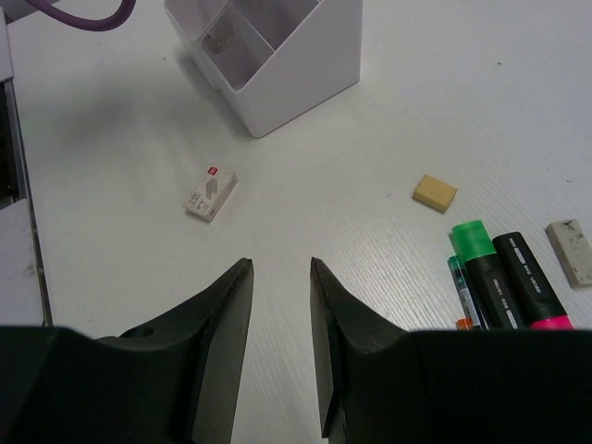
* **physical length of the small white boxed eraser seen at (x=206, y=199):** 6 centimetres
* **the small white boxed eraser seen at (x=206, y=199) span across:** 3 centimetres
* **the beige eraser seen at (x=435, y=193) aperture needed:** 3 centimetres
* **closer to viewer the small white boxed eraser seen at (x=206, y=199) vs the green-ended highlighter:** the green-ended highlighter
